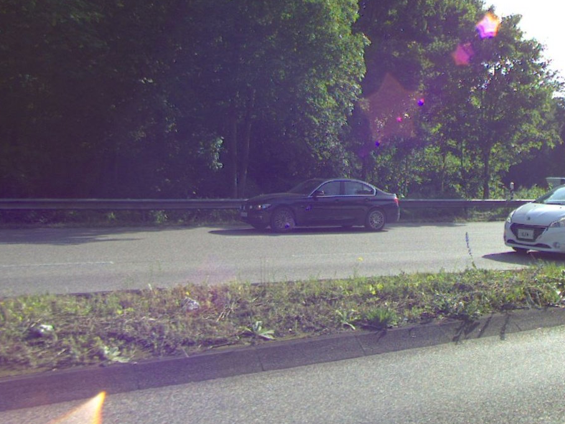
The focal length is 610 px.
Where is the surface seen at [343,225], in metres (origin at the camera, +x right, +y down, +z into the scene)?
(1.71, 0.36, 17.08)

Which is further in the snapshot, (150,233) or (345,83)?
(345,83)

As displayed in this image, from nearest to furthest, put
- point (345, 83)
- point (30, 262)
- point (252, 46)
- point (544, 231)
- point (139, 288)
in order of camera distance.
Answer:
point (139, 288), point (30, 262), point (544, 231), point (252, 46), point (345, 83)

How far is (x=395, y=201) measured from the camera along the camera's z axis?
57.3 feet

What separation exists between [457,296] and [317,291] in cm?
157

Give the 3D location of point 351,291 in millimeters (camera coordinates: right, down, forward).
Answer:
(754, 813, 6575)

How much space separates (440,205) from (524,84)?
8501 millimetres

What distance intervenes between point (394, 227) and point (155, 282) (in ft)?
33.4

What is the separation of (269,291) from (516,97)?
74.3 feet

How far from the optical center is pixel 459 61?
2808 centimetres

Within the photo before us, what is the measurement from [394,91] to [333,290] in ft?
98.6

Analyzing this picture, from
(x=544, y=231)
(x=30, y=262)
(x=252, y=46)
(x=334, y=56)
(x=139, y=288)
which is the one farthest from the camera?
(x=252, y=46)

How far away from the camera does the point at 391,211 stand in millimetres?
17208

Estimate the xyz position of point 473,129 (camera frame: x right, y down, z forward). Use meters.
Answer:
(8.66, -3.55, 26.93)

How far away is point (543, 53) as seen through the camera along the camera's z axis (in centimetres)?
2699

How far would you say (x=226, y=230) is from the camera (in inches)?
576

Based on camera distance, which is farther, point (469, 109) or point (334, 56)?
point (469, 109)

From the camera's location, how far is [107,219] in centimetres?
1718

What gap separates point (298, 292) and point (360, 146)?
28.2 metres

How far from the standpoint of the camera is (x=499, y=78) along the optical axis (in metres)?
25.8

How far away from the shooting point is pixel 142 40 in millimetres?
19211

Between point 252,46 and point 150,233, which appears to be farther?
point 252,46

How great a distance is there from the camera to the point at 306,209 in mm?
16096
